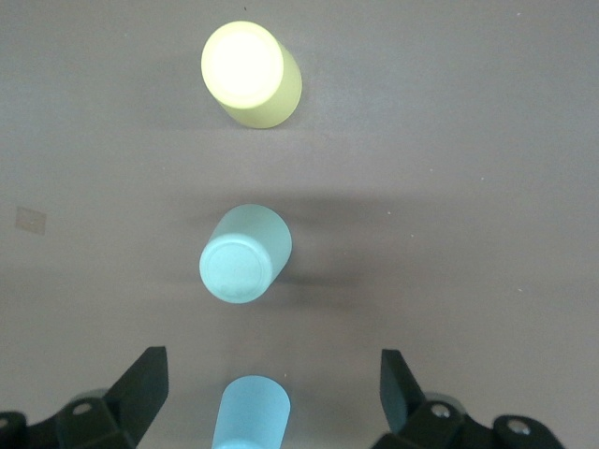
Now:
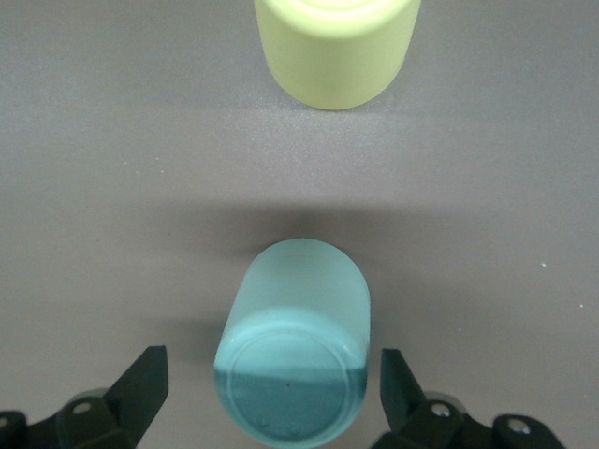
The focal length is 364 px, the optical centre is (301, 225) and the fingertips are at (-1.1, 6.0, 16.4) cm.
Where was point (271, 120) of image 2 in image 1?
[226, 135]
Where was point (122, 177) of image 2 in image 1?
[139, 173]
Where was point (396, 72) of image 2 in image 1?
[294, 107]
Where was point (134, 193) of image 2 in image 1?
[147, 182]
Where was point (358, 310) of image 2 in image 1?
[280, 243]
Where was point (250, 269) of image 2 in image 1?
[219, 223]
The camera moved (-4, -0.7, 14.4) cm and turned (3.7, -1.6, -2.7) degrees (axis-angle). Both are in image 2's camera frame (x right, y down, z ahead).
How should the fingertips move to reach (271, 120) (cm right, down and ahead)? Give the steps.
Same point in image 1: (226, 135)
Lens distortion: small
With the camera's turn undone = (226, 135) rotated by (-3.7, 1.6, 2.7) degrees = (241, 157)
Parallax in y = 157 − 120 = 37 px
Pixels from centre = 157 − 225 = -68 px
Depth = (focal length × move down − pixels from centre × move ahead) ÷ parallax = (364 × (-0.7) − (-68) × 14.4) ÷ 37 = (-254.8 − (-979.2)) ÷ 37 = 724.4 ÷ 37 = 19.6 cm
Right of the camera = (x − centre x) × depth ÷ focal length = (271 − 301) × 19.6 ÷ 364 = -1.6 cm
Down from the camera = (y − centre y) × depth ÷ focal length = (120 − 225) × 19.6 ÷ 364 = -5.7 cm
From the fingertips = (right, down, depth) − fingertips = (-1.6, -5.7, 19.6) − (-1.1, 6.0, 16.4) = (-0.5, -11.7, 3.2) cm
Between the fingers? no
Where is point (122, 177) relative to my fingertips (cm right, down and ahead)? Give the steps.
Same point in image 1: (139, 173)
Lens distortion: small
With the camera's turn undone = (139, 173) rotated by (-3.7, 1.6, 2.7) degrees = (154, 190)
Parallax in x = 154 − 122 = 32 px
Pixels from centre = 154 − 301 = -147 px
Depth = (focal length × move right − pixels from centre × move ahead) ÷ parallax = (364 × (-4) − (-147) × 14.4) ÷ 32 = (-1456 − (-2116.8)) ÷ 32 = 660.8 ÷ 32 = 20.6 cm
Right of the camera ≈ -10.3 cm
Down from the camera ≈ -2.8 cm
From the fingertips = (right, down, depth) − fingertips = (-10.3, -2.8, 20.6) − (-1.1, 6.0, 16.4) = (-9.2, -8.8, 4.2) cm
Between the fingers? no
